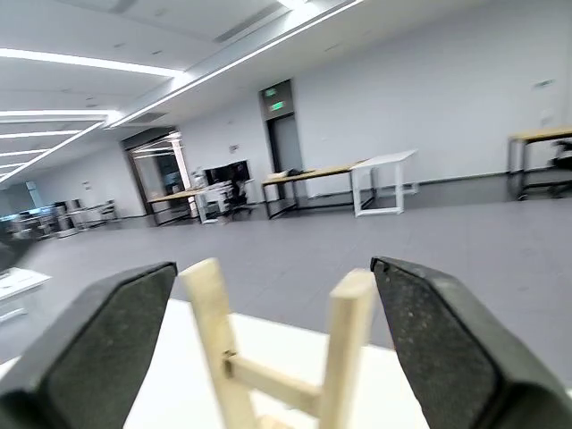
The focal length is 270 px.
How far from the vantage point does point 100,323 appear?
0.06 meters

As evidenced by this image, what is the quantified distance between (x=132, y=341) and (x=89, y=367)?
0.01 meters

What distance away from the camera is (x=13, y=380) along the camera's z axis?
0.05m

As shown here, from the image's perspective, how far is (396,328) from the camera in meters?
0.08

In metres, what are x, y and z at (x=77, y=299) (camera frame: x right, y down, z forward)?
(-0.051, 0.016, 0.067)

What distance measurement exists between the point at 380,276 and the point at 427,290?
0.090ft

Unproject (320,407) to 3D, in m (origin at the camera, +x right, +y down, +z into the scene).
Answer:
(0.024, 0.112, 0.176)

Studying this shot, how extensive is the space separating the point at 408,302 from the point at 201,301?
179 millimetres

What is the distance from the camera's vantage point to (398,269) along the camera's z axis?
0.08 metres

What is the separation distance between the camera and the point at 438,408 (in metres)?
0.06

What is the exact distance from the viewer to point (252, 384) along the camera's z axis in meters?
0.22

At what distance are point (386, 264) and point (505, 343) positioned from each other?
40mm

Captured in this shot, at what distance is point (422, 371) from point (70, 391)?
3.18 inches

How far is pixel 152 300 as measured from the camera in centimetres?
8.4

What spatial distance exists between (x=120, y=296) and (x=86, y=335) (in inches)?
0.48

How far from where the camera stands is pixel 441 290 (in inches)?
2.55

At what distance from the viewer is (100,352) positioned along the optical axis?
0.06 meters

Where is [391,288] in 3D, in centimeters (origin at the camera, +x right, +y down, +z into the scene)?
(3.5, 1.7, 8.7)
